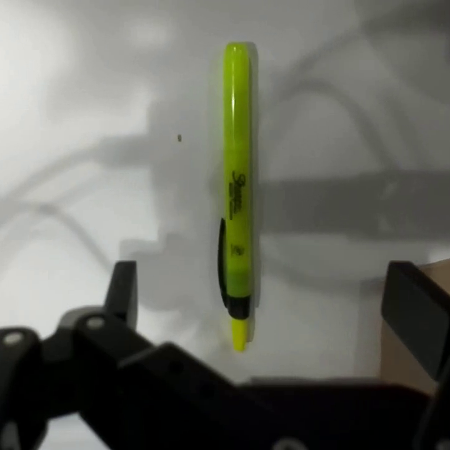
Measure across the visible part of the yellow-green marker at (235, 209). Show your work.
Real size: about 15.7 cm
Endpoints: (235, 43), (235, 350)
Apparent size = 350 - 43 = 307 px
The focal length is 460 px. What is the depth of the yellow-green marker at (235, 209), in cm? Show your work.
Distance from the camera = focal length * real size / apparent size = 460 * 15.7 / 307 = 23.5 cm
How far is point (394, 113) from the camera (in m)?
0.22
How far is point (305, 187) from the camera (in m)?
0.23
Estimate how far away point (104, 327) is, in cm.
11.4
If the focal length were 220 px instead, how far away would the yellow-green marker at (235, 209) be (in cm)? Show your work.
Distance from the camera = focal length * real size / apparent size = 220 * 15.7 / 307 = 11.3 cm
